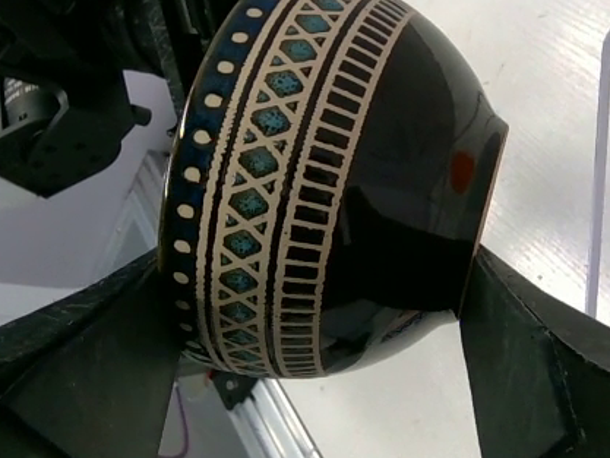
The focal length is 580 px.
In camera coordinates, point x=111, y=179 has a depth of 0.873 m.
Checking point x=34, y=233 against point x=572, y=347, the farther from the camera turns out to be point x=34, y=233.
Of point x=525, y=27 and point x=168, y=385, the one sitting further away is point x=525, y=27.
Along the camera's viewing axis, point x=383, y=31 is 0.119 m out.
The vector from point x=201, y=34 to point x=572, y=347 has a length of 0.159 m.
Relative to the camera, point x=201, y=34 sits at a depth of 0.194 m.
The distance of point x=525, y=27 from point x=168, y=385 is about 0.397 m.
